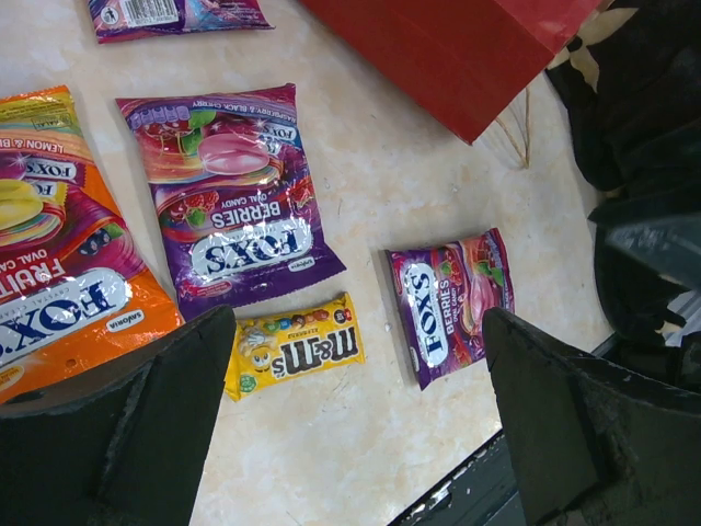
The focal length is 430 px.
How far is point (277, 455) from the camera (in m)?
0.344
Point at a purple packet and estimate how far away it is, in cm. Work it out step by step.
Position in the image: (449, 284)
Edge pixels: (444, 245), (470, 364)
Size in pixels = sqrt((470 - 444)**2 + (364 - 245)**2) = 122 px
Real size ~ 12.3 cm
Distance from the camera = focal length * real size / size in pixels = 430 * 12.3 / 122 = 43.4 cm
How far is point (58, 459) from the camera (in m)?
0.064
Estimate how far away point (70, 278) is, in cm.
26.4
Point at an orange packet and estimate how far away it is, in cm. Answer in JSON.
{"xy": [83, 301], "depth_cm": 26.8}
